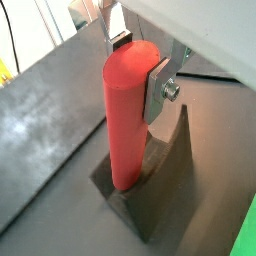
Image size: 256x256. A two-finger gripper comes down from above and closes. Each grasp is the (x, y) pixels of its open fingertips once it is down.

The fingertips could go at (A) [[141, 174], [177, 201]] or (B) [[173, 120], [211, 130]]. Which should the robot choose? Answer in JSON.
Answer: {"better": "A", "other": "off_balance"}

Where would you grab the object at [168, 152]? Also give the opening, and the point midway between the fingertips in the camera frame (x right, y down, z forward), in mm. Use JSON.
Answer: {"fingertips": [[156, 159], [187, 178]], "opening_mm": 48, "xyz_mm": [60, 38, 205]}

